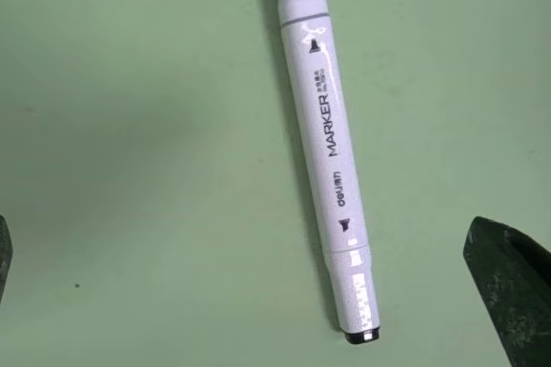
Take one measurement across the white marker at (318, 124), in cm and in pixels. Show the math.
True size ≈ 1.7 cm
Opposite edges: (298, 128), (347, 119)
Size in the image = √((347 - 298)² + (128 - 119)²) = 50 px
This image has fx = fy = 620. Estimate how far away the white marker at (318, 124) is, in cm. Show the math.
Depth = focal length × true size / size in the image = 620 × 1.7 / 50 = 21.1 cm
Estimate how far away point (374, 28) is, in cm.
22.1
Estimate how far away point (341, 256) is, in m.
0.219
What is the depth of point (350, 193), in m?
0.214
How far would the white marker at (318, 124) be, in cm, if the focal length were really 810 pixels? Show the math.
Depth = focal length × true size / size in the image = 810 × 1.7 / 50 = 27.5 cm
